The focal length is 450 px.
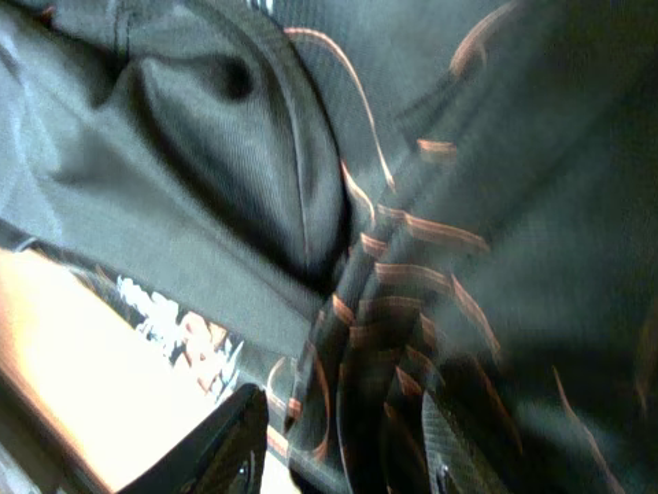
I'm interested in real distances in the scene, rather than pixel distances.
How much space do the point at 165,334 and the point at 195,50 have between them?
0.416ft

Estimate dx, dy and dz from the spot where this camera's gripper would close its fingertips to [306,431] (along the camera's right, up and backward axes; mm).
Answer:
(-8, -9, -9)

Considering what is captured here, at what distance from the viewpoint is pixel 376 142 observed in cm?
8.8

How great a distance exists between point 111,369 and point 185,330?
0.081 m

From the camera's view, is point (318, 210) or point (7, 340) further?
point (7, 340)

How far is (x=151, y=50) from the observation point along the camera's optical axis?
3.91 inches

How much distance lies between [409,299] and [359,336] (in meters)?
0.013

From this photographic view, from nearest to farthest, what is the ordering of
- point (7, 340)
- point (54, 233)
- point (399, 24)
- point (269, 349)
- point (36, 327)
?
1. point (399, 24)
2. point (269, 349)
3. point (54, 233)
4. point (36, 327)
5. point (7, 340)

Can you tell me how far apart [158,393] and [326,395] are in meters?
0.137

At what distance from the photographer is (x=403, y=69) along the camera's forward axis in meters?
0.083

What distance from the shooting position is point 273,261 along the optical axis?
0.336 feet

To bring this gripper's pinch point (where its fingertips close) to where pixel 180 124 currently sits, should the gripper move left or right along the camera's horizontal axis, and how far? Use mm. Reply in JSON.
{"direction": "left", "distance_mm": 33}

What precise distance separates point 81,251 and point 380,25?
140 mm

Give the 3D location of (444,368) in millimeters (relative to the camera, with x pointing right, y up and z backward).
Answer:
(25, -26, -93)

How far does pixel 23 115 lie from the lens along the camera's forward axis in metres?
0.146

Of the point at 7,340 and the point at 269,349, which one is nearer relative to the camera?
the point at 269,349

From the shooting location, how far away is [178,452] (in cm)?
6.4

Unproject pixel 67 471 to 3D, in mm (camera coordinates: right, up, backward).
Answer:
(-172, -148, -297)

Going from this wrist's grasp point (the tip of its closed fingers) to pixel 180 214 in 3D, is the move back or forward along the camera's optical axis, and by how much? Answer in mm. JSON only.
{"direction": "forward", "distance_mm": 26}

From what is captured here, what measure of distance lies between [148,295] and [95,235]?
0.033 metres

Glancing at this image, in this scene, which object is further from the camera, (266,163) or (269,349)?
(269,349)

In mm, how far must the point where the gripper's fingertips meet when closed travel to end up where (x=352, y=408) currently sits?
6

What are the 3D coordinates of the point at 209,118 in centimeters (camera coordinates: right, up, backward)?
(-2.3, 2.5, -8.7)

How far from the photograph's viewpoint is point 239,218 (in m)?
0.099

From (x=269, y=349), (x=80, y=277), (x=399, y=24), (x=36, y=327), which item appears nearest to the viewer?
(x=399, y=24)

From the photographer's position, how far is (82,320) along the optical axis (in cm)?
22.8

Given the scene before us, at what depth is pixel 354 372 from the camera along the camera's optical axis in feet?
0.320
